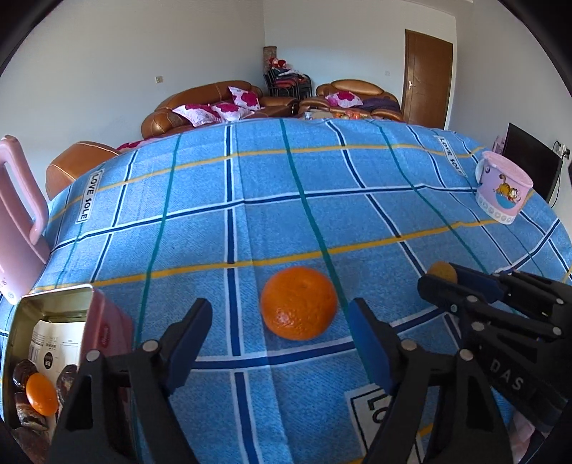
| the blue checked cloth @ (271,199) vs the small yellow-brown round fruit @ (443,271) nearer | small yellow-brown round fruit |
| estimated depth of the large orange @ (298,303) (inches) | 4.5 |
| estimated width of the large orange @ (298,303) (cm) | 4.6 |
